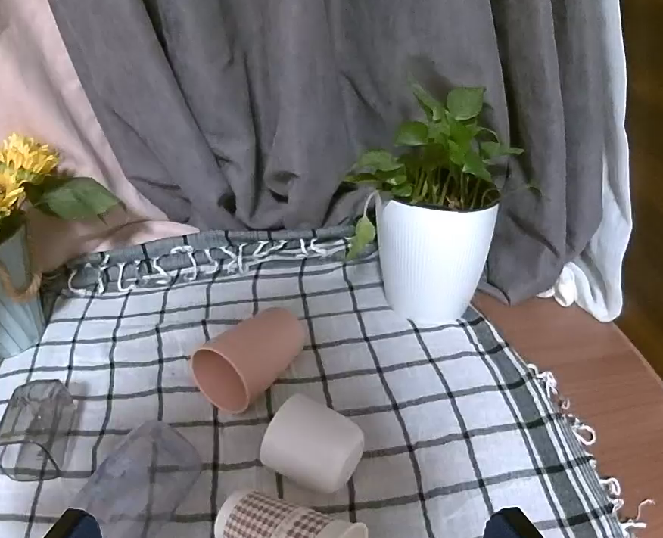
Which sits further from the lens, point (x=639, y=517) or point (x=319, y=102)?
Point (x=319, y=102).

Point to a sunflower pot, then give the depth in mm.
(x=1, y=306), 473 mm

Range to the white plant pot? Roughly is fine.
495 mm.

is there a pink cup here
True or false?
True.

